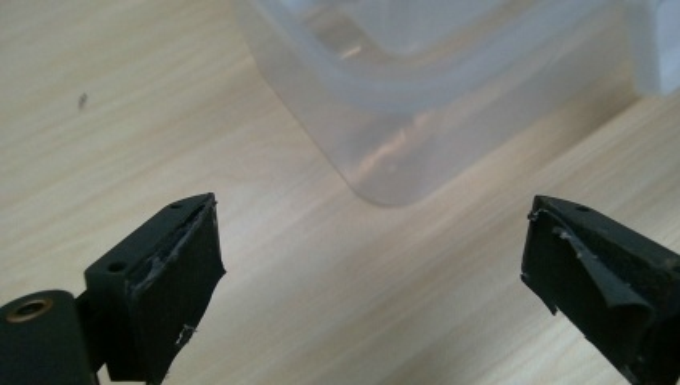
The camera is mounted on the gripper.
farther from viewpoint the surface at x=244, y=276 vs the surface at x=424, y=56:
the surface at x=424, y=56
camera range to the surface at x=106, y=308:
62 mm
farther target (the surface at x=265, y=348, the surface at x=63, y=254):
the surface at x=63, y=254
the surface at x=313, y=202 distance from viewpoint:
209 mm
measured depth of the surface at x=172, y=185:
224 mm
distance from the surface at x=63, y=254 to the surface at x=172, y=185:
74 mm
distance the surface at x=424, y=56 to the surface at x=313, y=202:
138 mm
